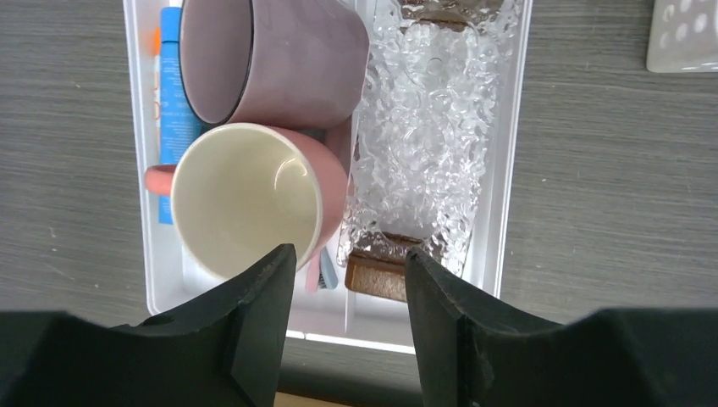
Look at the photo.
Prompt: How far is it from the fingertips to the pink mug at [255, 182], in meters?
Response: 0.094 meters

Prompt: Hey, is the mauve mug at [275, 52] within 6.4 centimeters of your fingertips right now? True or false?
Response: False

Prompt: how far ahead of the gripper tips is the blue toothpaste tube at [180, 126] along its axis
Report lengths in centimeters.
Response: 12.1 centimeters

